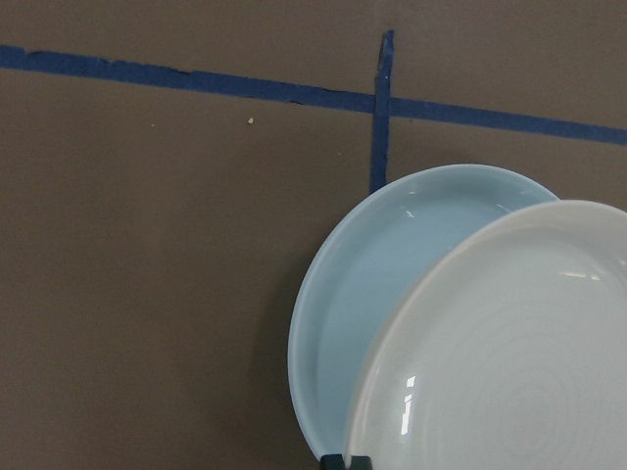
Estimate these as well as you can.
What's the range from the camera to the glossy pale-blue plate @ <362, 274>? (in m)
Seen from the camera, the glossy pale-blue plate @ <362, 274> lies at a depth of 0.239 metres.

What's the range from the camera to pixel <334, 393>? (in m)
Seen from the camera, pixel <334, 393> lies at a depth of 0.238 metres.

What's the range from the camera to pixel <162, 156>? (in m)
Seen from the camera, pixel <162, 156> lies at a depth of 0.215 metres.

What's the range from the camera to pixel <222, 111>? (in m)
Seen from the camera, pixel <222, 111> lies at a depth of 0.221 metres.

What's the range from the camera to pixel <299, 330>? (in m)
Seen from the camera, pixel <299, 330> lies at a depth of 0.227 metres.

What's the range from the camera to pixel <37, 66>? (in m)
Seen from the camera, pixel <37, 66> lies at a depth of 0.200 metres.

